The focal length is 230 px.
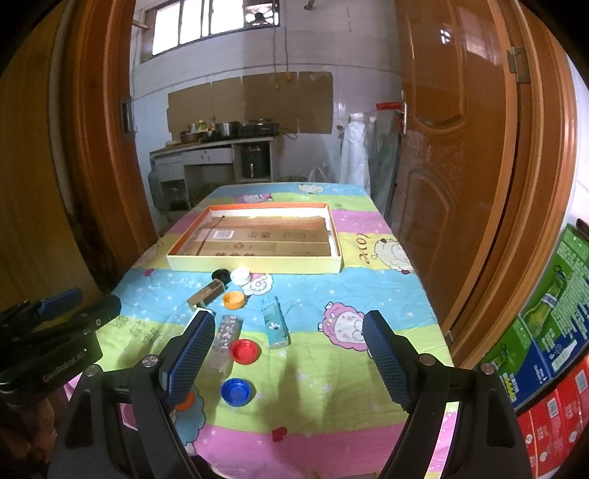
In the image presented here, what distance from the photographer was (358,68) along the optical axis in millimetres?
1609

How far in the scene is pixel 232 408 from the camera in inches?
7.21

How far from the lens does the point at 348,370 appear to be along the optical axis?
0.220 metres

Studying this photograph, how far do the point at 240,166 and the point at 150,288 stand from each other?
5.736ft

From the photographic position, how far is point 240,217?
1.805ft

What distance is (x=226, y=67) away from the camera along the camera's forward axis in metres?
1.682

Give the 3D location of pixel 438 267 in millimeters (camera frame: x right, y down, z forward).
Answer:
(514, 53, 666)

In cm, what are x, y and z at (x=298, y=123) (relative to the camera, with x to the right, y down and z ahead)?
(8.2, -126.8, 198.5)

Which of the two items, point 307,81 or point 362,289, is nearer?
point 362,289

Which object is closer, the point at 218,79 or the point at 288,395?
the point at 288,395

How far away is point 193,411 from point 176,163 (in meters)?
2.093

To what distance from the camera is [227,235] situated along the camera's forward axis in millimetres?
463

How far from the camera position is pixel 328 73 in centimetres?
168.1

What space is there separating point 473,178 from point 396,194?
2.498 feet

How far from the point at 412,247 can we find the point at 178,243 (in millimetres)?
937

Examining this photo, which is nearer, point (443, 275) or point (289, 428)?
point (289, 428)

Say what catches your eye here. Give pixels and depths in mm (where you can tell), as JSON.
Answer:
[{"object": "kitchen counter", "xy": [217, 144], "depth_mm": 1654}, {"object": "high window", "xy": [211, 26]}, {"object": "desk", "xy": [331, 368], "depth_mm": 223}, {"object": "white tiled wall", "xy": [331, 48]}]

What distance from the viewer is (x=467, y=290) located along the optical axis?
0.503m
